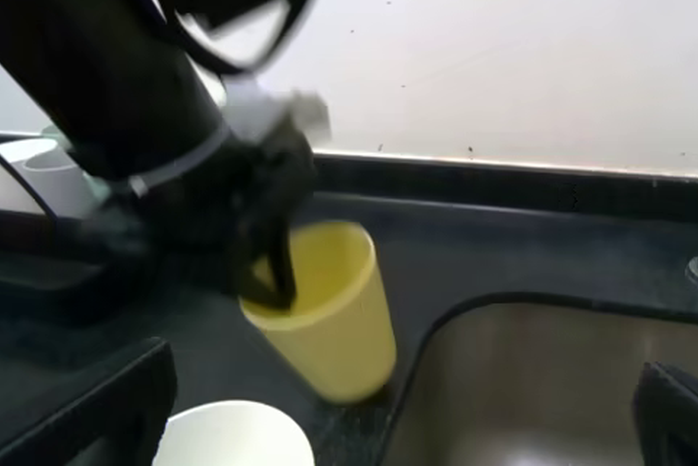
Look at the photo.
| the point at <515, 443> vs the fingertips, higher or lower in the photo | Lower |
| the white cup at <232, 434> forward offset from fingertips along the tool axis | 66 mm |
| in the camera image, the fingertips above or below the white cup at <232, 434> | Above |
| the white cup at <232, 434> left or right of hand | Left |
